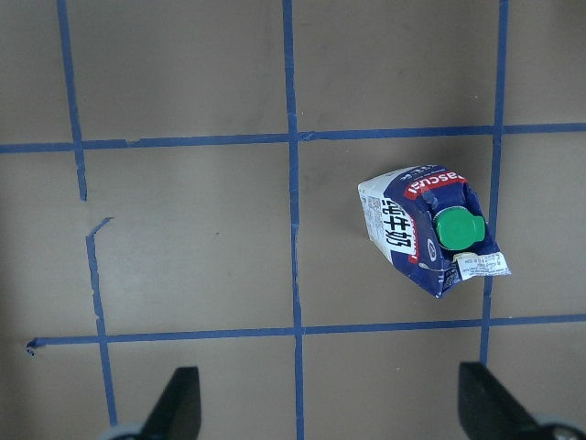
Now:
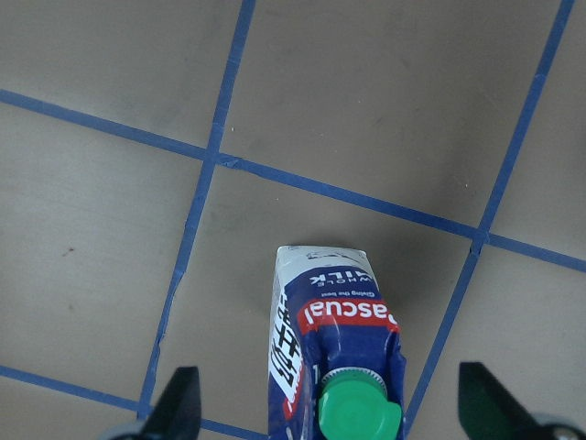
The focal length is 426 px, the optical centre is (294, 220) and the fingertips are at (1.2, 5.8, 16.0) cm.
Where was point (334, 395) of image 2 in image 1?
[443, 222]
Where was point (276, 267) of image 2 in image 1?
[364, 195]
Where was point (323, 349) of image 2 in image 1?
[428, 204]
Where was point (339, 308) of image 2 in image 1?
[428, 181]
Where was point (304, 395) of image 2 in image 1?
[425, 235]
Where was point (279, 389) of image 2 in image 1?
[402, 253]
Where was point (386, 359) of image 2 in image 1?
[465, 197]
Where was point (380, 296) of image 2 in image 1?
[448, 169]
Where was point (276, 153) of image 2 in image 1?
[336, 120]
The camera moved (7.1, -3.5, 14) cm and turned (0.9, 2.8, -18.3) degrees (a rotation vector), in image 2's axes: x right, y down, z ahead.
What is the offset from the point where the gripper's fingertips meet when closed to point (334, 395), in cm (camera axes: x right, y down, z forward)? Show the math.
Match in image 1: (443, 222)
Lens distortion: small
With the camera's turn undone = (443, 222) rotated by (-0.9, -2.8, 18.3) degrees = (411, 271)
Shift in y = 271 - 395 = -124 px
Pixels from centre = 271 - 220 = 51 px
Depth = (focal length * move down - pixels from centre * move ahead) / shift = (426 * (-3.5) - 51 * 14) / (-124) = (-1491 - 714) / (-124) = -2205 / (-124) = 17.8 cm
Right of the camera = (x - centre x) * depth / focal length = (334 - 294) * 17.8 / 426 = 1.7 cm
Down from the camera = (y - centre y) * depth / focal length = (395 - 220) * 17.8 / 426 = 7.3 cm
Offset = (right, down, depth) - fingertips = (1.7, 7.3, 17.8) - (1.2, 5.8, 16.0) = (0.5, 1.5, 1.8) cm
If I closed now, would that point be between the fingertips? no
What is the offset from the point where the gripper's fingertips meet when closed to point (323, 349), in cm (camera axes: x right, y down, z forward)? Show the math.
Match in image 1: (428, 204)
Lens distortion: small
With the camera's turn undone = (428, 204) rotated by (-0.9, -2.8, 18.3) degrees = (403, 250)
Shift in y = 250 - 349 = -99 px
Pixels from centre = 250 - 220 = 30 px
Depth = (focal length * move down - pixels from centre * move ahead) / shift = (426 * (-3.5) - 30 * 14) / (-99) = (-1491 - 420) / (-99) = -1911 / (-99) = 19.3 cm
Right of the camera = (x - centre x) * depth / focal length = (323 - 294) * 19.3 / 426 = 1.3 cm
Down from the camera = (y - centre y) * depth / focal length = (349 - 220) * 19.3 / 426 = 5.8 cm
Offset = (right, down, depth) - fingertips = (1.3, 5.8, 19.3) - (1.2, 5.8, 16.0) = (0.1, 0.0, 3.3) cm
If I closed now, would that point be between the fingertips? no
